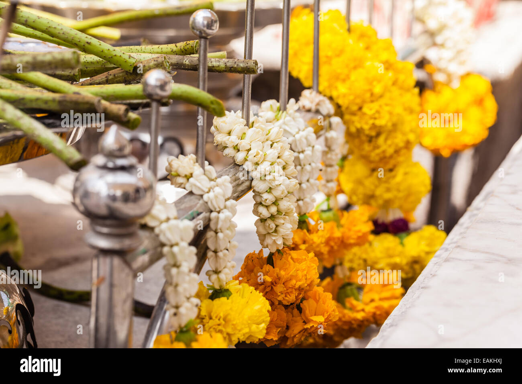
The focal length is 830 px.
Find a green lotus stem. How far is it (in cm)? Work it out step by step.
Location: (170, 66)
Opposite edges: (78, 83), (257, 61)
Span in the image = sqrt((257 - 78)^2 + (83 - 61)^2) = 180 px
Physical span: about 15.1 cm
Depth = focal length * physical span / span in the image = 830 * 15.1 / 180 = 69.6 cm
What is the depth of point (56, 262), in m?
1.19
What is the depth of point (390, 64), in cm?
93.5
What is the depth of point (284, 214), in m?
0.70
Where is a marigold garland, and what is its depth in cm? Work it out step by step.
Location: (359, 83)
Opposite edges: (302, 7), (410, 149)
Span in the image = sqrt((410 - 302)^2 + (149 - 7)^2) = 178 px
Physical span: about 19.8 cm
Depth = focal length * physical span / span in the image = 830 * 19.8 / 178 = 92.3 cm
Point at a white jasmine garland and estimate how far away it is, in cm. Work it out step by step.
Location: (264, 171)
Opposite edges: (238, 111), (287, 244)
Span in the image = sqrt((287 - 238)^2 + (244 - 111)^2) = 142 px
Physical span: about 11.6 cm
Depth = focal length * physical span / span in the image = 830 * 11.6 / 142 = 67.8 cm
